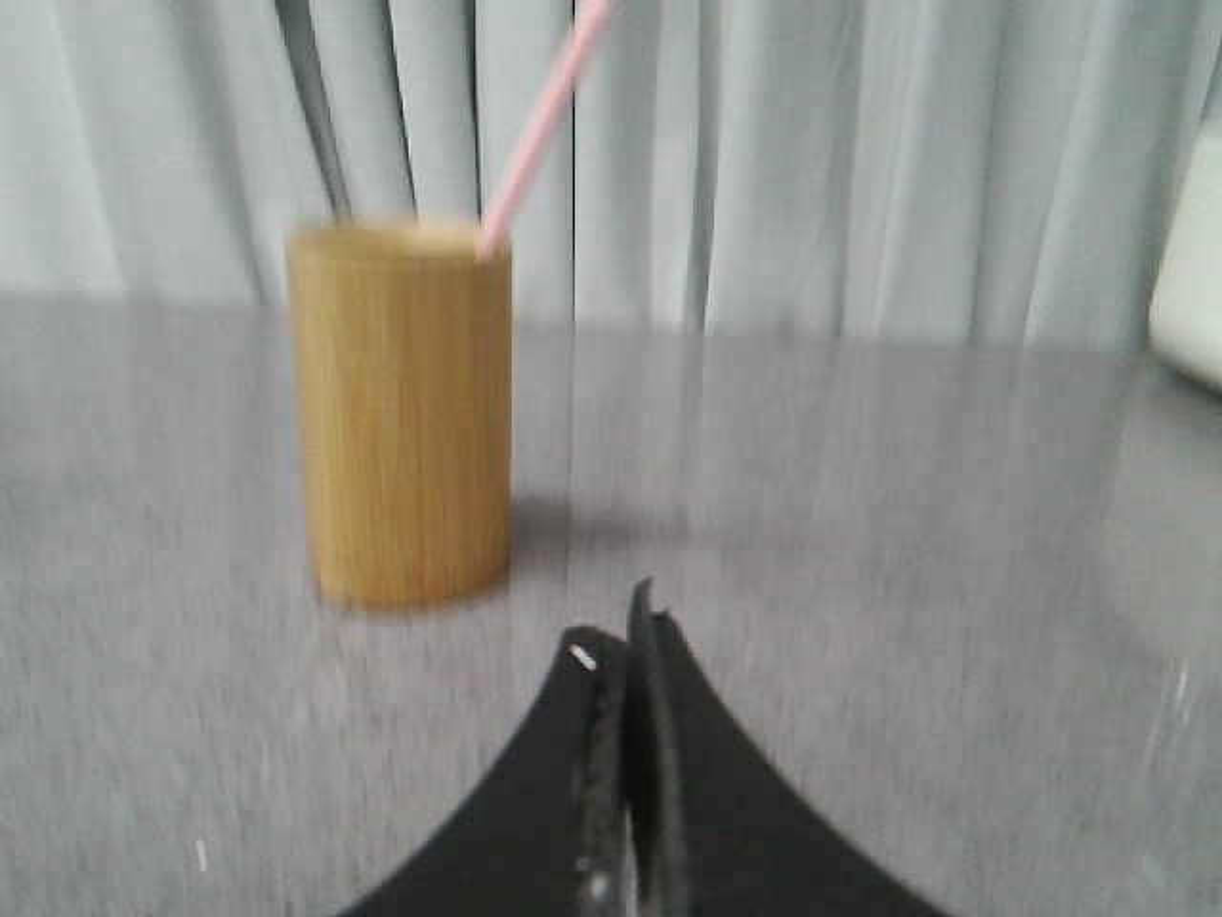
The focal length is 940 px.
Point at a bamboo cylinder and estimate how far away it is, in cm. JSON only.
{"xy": [401, 319], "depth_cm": 32.0}
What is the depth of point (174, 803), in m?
0.261
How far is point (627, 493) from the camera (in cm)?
46.5
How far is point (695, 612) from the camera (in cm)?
36.2
